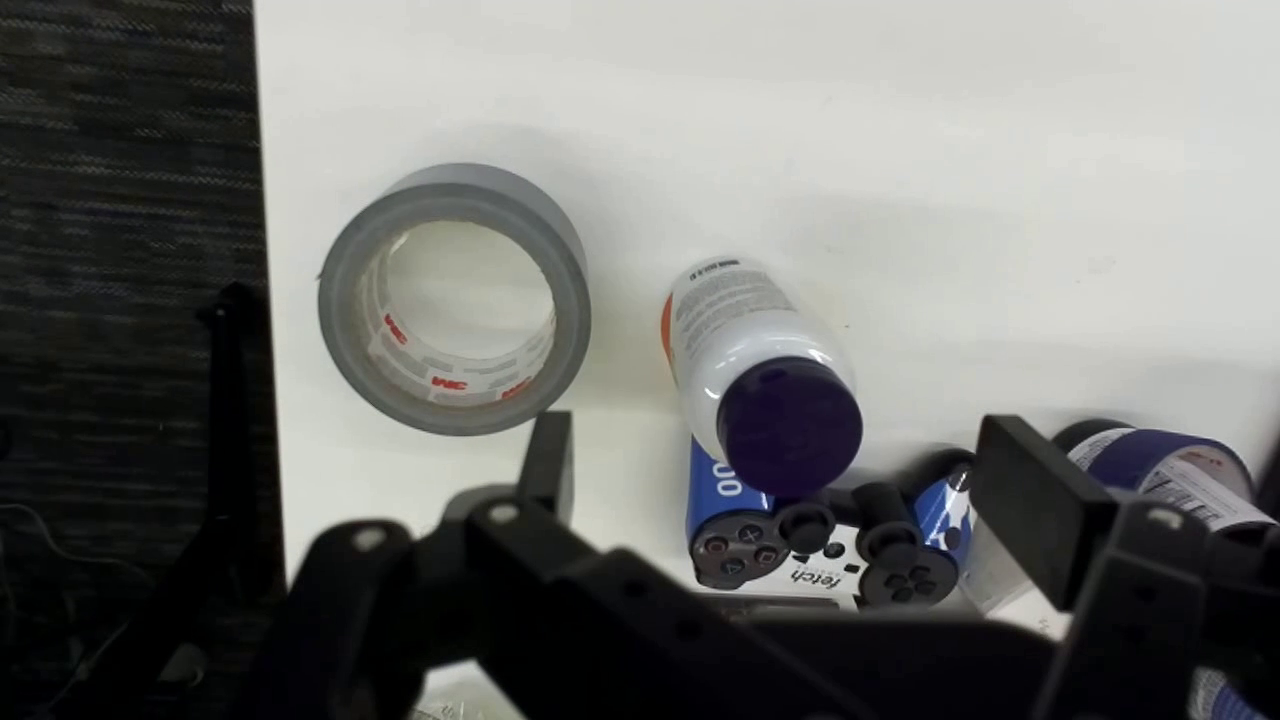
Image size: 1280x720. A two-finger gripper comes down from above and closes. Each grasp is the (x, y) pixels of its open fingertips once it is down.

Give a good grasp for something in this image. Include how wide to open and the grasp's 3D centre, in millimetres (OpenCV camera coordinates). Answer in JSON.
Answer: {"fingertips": [[320, 229], [413, 272]], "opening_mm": 39, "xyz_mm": [-111, -44, 298]}

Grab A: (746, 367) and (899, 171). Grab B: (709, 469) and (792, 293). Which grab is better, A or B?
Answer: B

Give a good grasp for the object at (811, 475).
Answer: [[694, 474], [835, 298]]

